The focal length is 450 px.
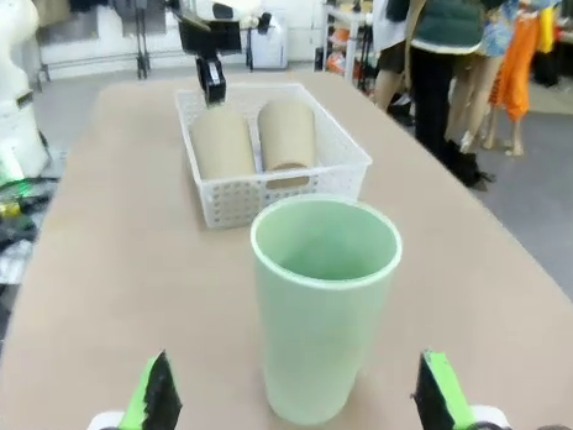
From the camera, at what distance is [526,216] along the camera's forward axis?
2.17 metres

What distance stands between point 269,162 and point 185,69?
142.77 inches

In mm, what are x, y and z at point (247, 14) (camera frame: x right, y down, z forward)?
(-52, -270, 563)

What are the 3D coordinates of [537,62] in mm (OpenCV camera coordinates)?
(2769, -1696, 4239)

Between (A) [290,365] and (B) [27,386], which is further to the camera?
(B) [27,386]

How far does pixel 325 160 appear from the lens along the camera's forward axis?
65.1cm

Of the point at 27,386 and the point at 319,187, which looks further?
the point at 319,187

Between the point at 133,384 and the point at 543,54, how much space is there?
17.011 ft

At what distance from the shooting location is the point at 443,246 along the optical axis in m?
0.52

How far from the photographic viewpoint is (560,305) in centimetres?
43.1

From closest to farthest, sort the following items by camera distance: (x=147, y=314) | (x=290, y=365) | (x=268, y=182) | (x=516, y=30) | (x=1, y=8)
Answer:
(x=290, y=365) → (x=147, y=314) → (x=268, y=182) → (x=1, y=8) → (x=516, y=30)

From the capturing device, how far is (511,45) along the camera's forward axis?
7.710 ft

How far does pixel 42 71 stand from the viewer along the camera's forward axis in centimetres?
362.3

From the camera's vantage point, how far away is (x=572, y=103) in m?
3.98

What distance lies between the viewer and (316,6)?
388.9cm

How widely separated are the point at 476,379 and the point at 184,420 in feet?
0.82

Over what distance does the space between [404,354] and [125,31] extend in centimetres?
403.6

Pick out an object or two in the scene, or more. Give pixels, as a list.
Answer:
- basket (261, 194)
